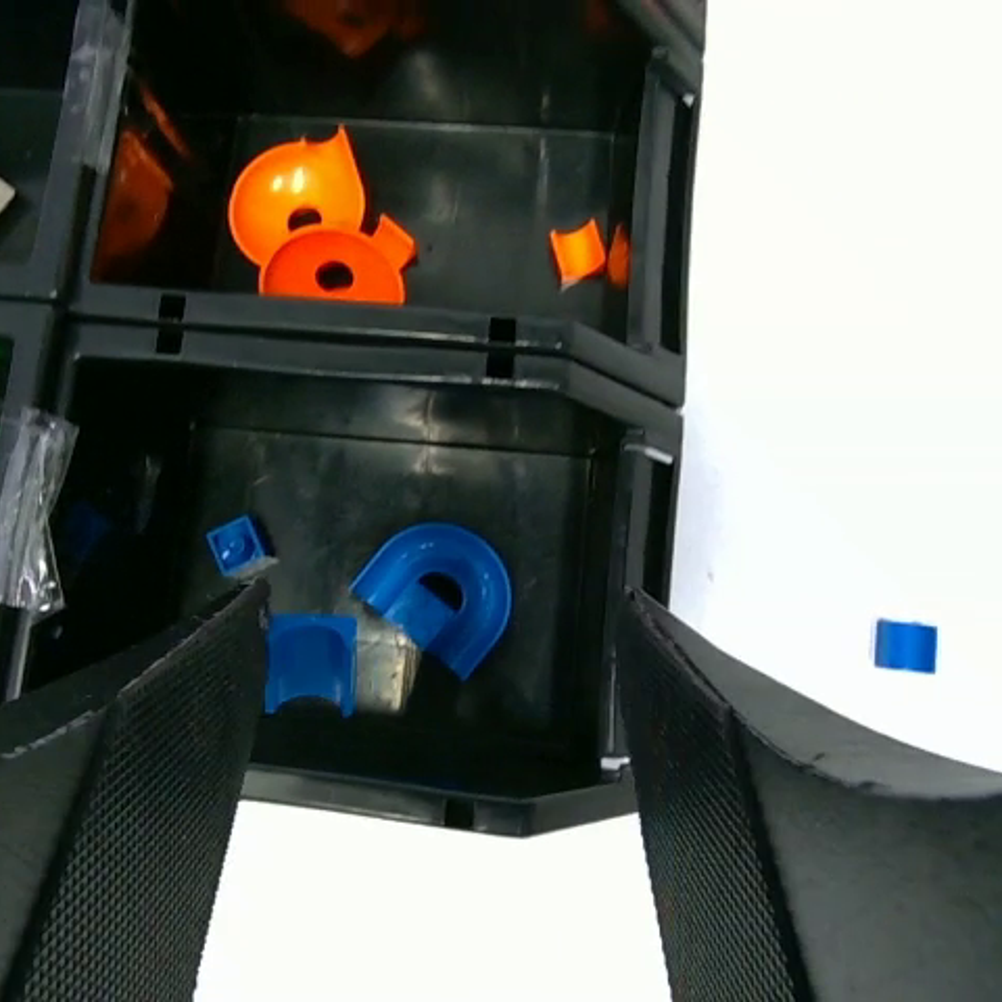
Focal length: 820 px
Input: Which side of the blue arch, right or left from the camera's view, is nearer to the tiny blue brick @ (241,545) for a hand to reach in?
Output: left
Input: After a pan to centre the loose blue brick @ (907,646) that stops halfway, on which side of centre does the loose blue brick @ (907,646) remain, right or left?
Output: right
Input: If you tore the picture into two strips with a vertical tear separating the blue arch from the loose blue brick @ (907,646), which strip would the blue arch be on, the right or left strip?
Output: left
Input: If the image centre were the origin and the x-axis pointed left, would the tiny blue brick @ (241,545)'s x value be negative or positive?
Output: positive
